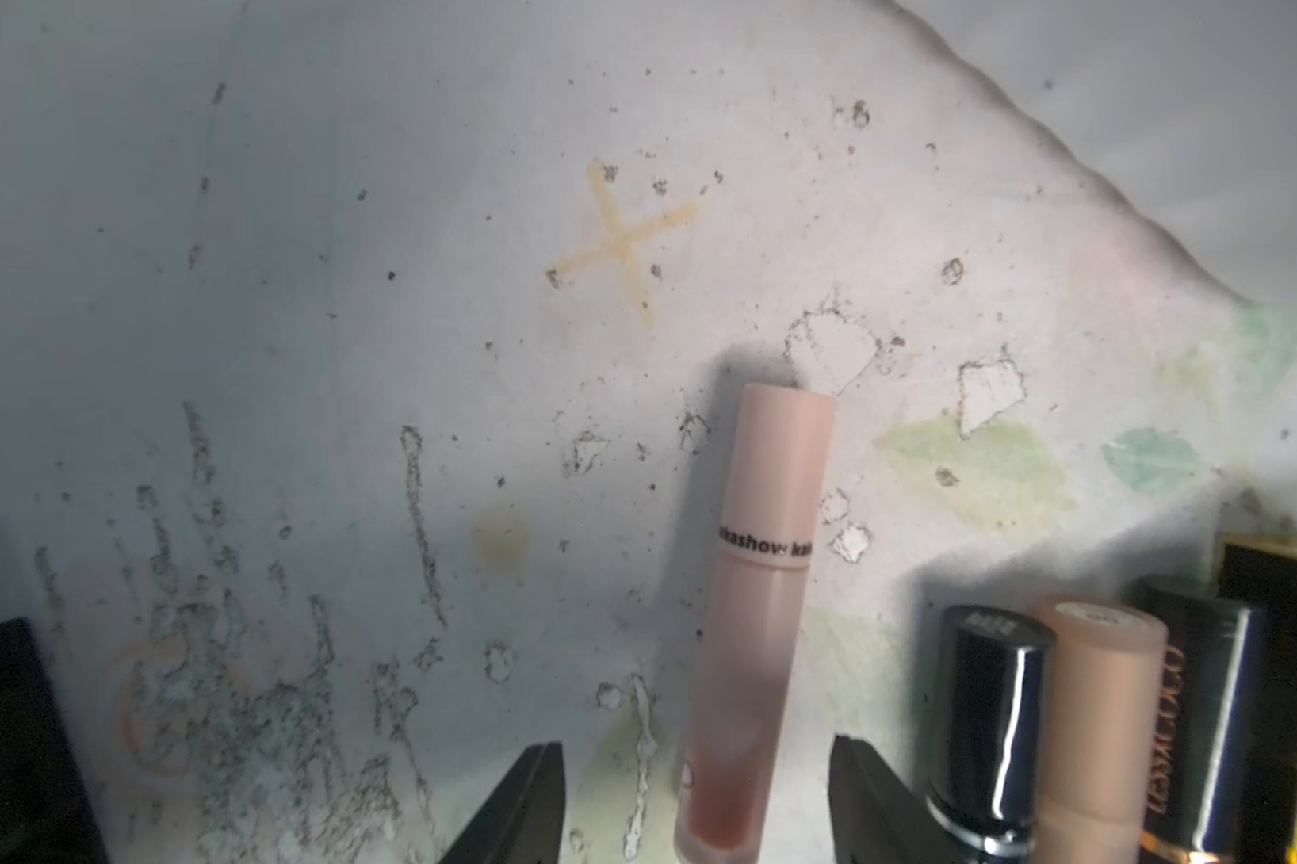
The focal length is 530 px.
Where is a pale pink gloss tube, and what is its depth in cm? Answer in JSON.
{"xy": [763, 556], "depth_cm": 10.0}
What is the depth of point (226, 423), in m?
0.112
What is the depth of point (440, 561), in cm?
11.5
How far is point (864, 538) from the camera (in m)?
0.116
